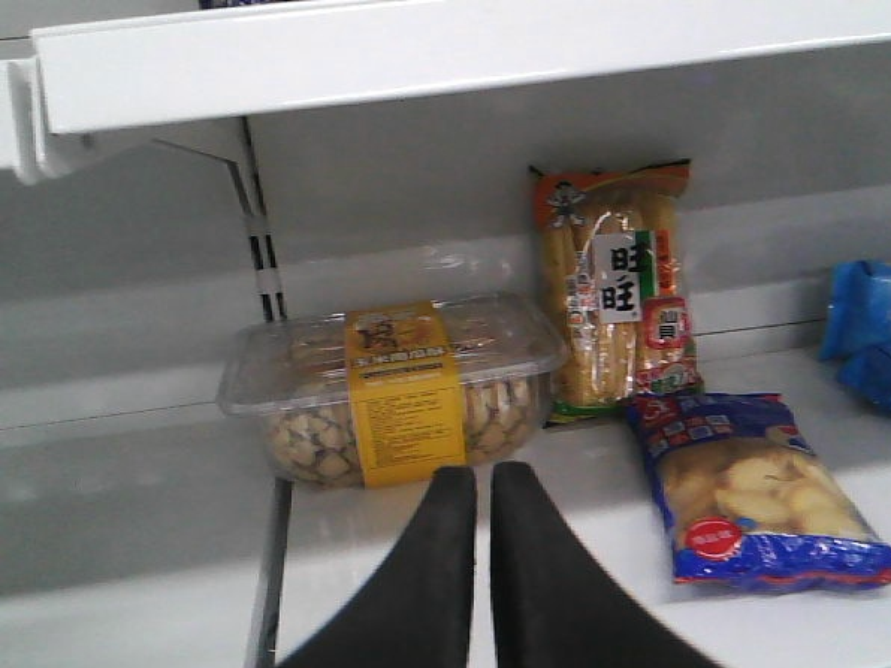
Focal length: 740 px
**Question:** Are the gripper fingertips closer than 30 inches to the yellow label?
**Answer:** yep

